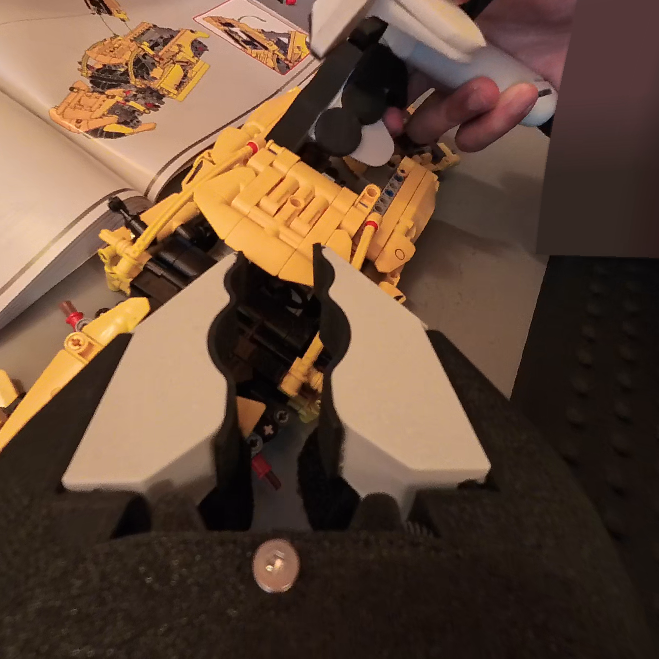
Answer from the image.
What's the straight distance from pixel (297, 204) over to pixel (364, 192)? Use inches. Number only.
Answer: 1.4
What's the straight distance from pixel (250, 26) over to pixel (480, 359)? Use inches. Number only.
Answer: 13.1
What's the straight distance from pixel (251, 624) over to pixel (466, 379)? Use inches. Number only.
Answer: 2.3
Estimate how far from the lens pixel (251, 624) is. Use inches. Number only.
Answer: 1.9
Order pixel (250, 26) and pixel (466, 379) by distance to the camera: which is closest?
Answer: pixel (466, 379)
